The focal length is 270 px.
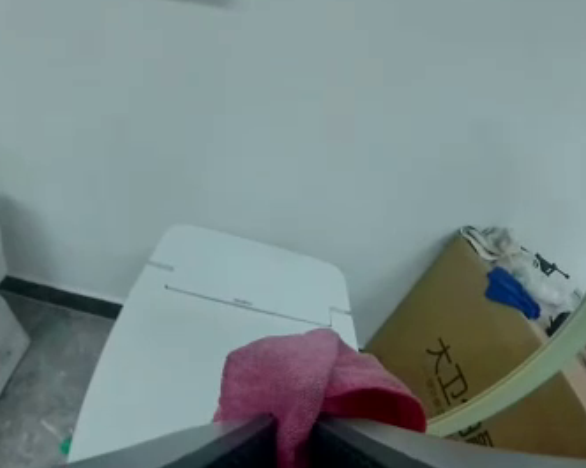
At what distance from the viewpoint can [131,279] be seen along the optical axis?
73.5 cm

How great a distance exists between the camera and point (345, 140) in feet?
1.897

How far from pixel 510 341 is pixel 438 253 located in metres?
0.343

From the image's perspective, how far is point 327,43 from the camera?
477 millimetres

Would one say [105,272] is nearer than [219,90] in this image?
No

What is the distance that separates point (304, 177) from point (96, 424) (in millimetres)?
586

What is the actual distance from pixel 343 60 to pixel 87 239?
774 mm

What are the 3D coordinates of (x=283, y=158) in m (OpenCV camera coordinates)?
(-0.021, -0.169, 0.592)

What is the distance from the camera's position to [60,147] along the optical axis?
0.521 meters

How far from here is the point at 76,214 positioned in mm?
612

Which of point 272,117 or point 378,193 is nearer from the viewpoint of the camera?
point 272,117

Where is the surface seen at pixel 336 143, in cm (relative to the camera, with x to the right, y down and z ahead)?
(9.3, -19.9, 58.1)

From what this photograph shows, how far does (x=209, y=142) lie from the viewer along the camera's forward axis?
0.562 m

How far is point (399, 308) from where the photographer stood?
2.756 feet

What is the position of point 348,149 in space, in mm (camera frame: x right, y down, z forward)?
(122, -190, 588)

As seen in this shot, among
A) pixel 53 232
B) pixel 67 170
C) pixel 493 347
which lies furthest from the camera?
pixel 53 232

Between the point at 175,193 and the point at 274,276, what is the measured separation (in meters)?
0.319

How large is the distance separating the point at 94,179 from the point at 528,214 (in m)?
1.208

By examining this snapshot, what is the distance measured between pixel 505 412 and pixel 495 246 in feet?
1.475

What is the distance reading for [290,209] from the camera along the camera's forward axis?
0.654 m

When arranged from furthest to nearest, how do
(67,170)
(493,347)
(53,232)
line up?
(53,232) → (67,170) → (493,347)

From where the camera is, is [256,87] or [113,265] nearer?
[256,87]

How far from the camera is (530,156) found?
58.4 cm
